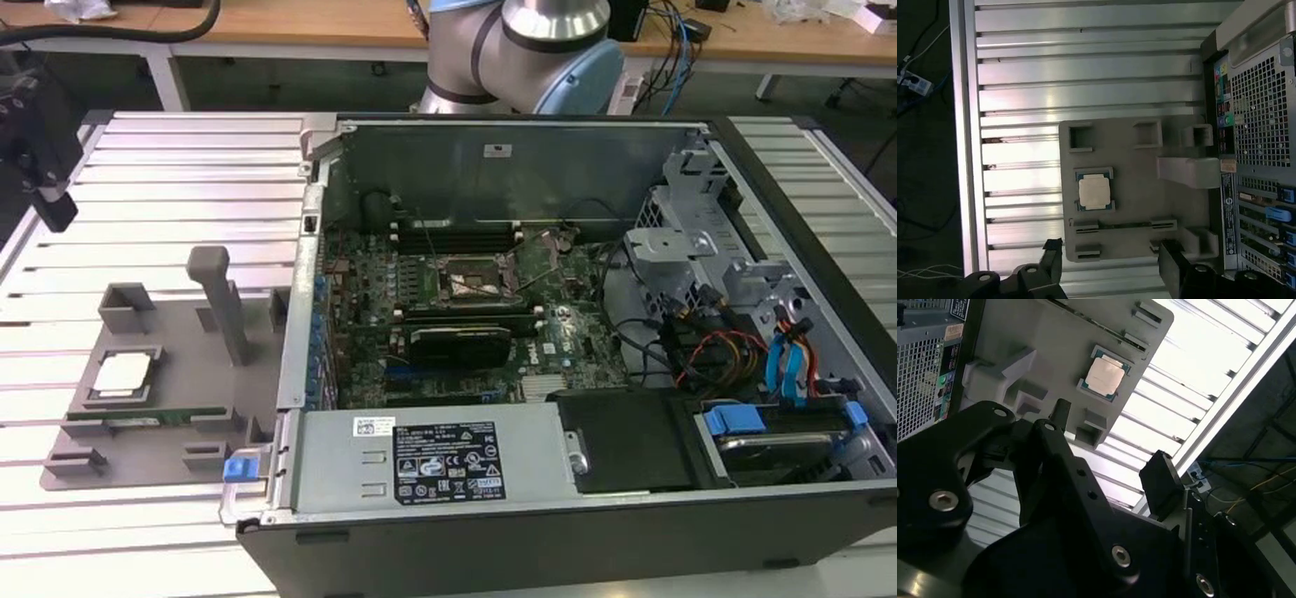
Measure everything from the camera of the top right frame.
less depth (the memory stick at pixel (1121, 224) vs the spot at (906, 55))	memory stick at pixel (1121, 224)
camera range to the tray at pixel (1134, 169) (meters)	0.363
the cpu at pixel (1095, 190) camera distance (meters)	0.346
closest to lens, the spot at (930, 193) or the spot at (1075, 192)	spot at (1075, 192)
